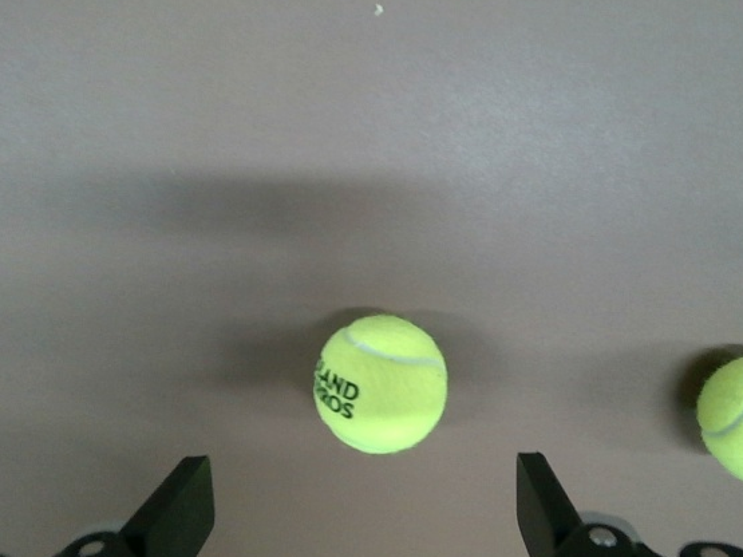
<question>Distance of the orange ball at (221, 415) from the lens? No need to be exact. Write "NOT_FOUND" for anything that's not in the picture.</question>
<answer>NOT_FOUND</answer>
